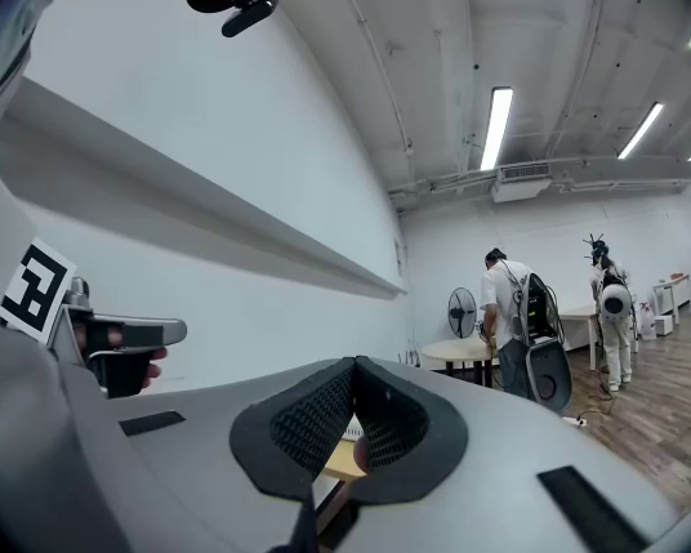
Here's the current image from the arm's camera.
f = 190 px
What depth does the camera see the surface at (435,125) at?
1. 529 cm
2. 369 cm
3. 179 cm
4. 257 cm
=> 3
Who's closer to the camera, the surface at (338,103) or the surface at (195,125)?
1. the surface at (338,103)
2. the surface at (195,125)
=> 2
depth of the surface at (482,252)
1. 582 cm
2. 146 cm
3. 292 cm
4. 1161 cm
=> 3
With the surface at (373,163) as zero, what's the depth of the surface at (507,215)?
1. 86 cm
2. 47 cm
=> 2
